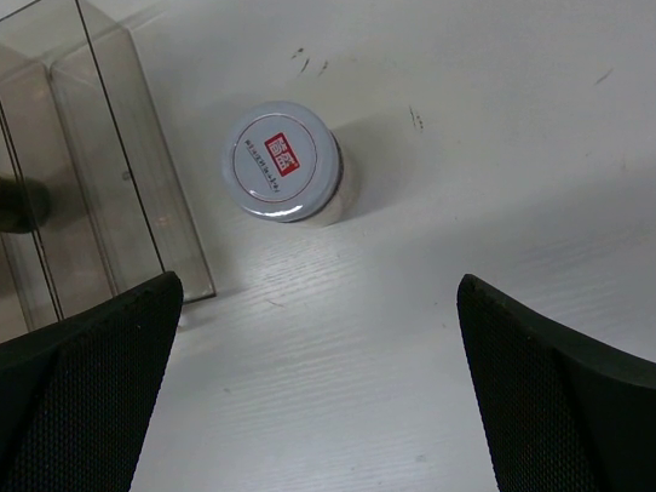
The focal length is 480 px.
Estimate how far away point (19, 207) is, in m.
0.327
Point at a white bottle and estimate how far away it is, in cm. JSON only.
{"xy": [303, 198], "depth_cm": 23.8}
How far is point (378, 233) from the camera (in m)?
0.324
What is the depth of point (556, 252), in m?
0.303
